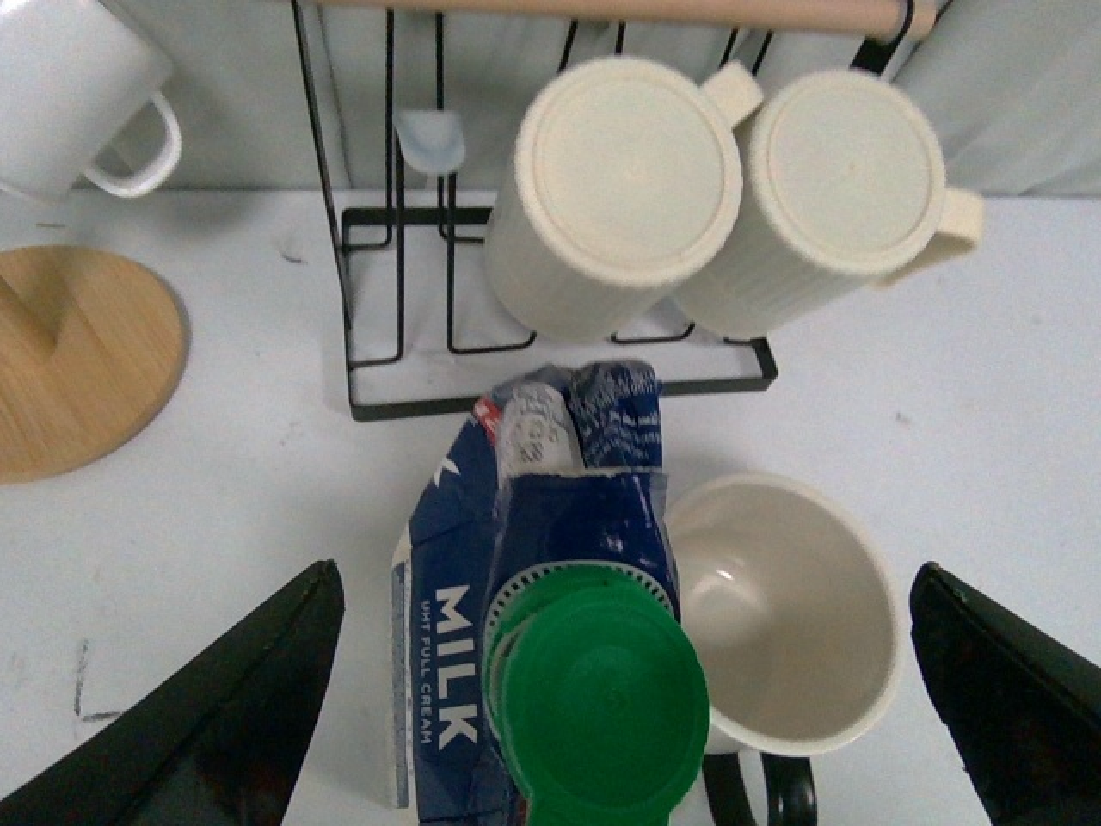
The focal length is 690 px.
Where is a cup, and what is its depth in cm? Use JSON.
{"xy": [792, 603], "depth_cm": 29.2}
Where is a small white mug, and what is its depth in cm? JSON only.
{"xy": [78, 95], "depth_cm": 22.3}
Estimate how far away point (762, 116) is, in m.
0.23
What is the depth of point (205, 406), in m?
0.33
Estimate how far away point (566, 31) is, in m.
0.29
